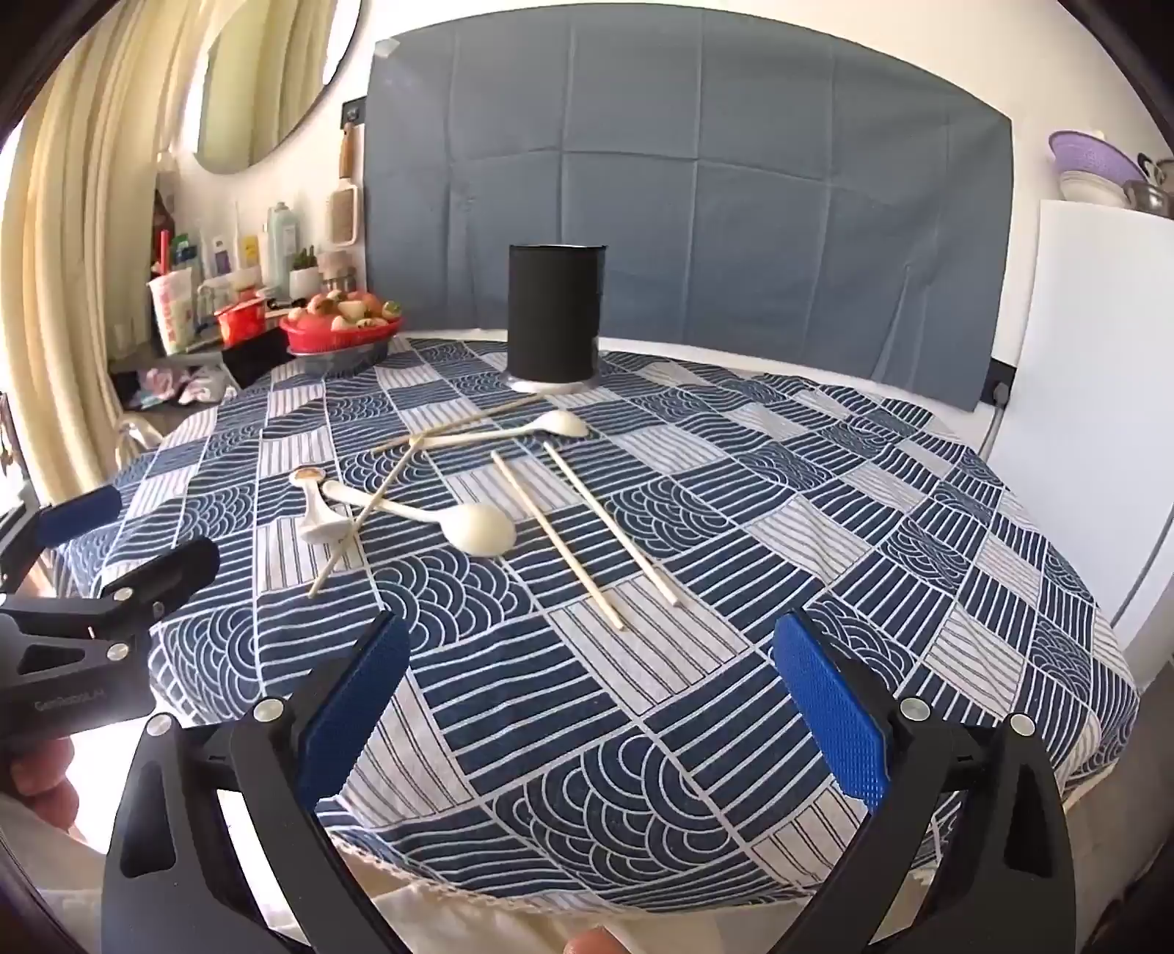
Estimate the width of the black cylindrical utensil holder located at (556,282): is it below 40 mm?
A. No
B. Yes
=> A
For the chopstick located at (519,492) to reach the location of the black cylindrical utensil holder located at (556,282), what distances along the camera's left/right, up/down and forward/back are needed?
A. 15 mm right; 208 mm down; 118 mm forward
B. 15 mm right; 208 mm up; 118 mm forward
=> B
